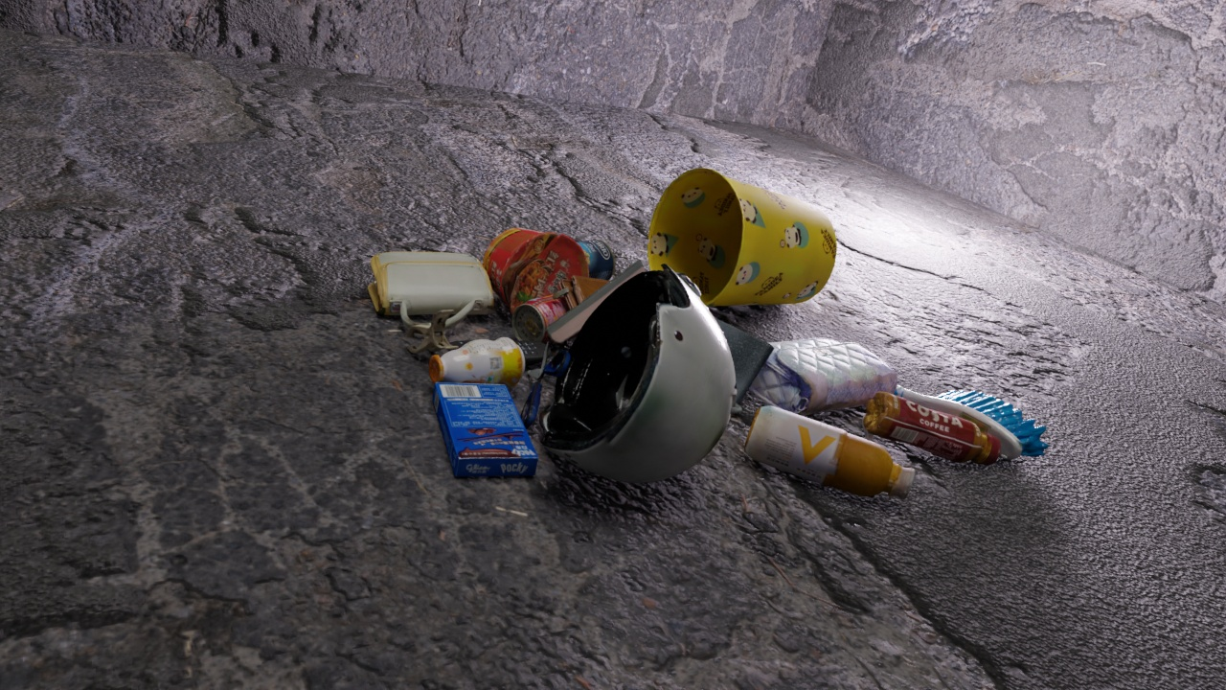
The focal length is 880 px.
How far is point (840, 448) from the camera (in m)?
0.981
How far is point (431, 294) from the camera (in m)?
1.185
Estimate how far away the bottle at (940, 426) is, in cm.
113.6
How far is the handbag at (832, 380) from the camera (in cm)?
122.1
